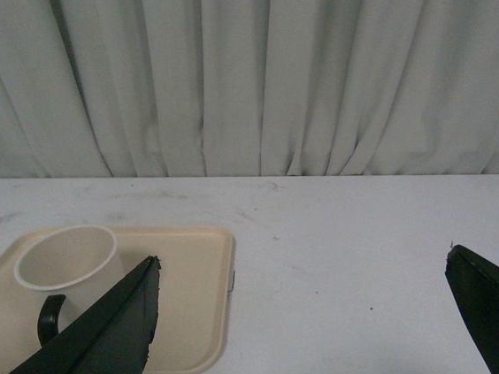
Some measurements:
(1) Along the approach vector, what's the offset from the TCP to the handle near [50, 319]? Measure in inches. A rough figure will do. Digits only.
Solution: 5
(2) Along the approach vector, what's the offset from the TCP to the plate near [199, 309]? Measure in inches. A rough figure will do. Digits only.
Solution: 8
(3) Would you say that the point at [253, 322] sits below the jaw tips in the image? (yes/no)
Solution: yes
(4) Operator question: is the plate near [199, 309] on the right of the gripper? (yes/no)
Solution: no
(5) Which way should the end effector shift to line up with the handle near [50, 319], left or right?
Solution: left
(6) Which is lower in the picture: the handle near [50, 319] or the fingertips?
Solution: the handle near [50, 319]
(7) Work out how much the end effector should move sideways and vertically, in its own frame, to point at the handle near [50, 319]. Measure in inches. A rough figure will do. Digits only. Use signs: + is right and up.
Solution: (-7, -7)
